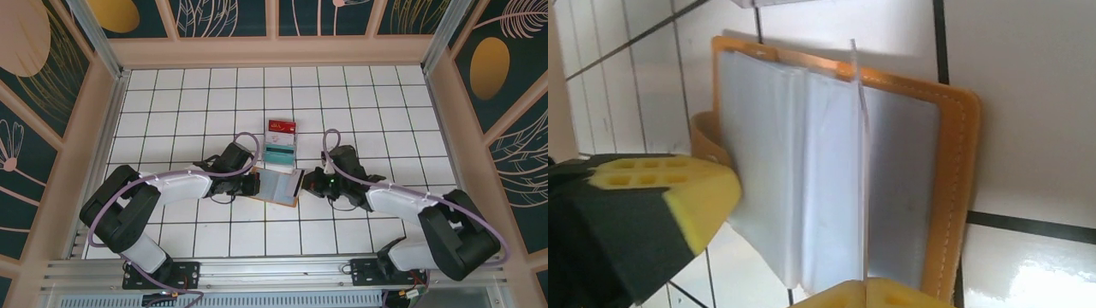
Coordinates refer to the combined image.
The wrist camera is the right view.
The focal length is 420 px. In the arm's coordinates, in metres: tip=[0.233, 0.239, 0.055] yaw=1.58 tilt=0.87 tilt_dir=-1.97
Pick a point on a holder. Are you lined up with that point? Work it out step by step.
Holder: at (957, 177)
Spot straight below the gripper: (979, 246)
Gap right in the picture ~ -0.005 m
Gap up in the picture ~ 0.021 m
Picture right, in the arm's axes = (cos(yaw), sin(yaw)) = (cos(1.58), sin(1.58)) = (-0.009, 1.000)
Picture up, in the arm's axes = (-sin(yaw), cos(yaw)) = (-1.000, -0.009)
Move = gap right * picture right + gap up * picture up = -0.005 * (-0.009, 1.000) + 0.021 * (-1.000, -0.009) = (-0.021, -0.005) m
New position = tip + move = (0.233, 0.239) + (-0.021, -0.005) = (0.212, 0.234) m
Length of the move = sqrt((-0.021)**2 + (-0.005)**2) = 0.022 m
Lined up (within 0.02 m)? 0.022 >= 0.02, so no
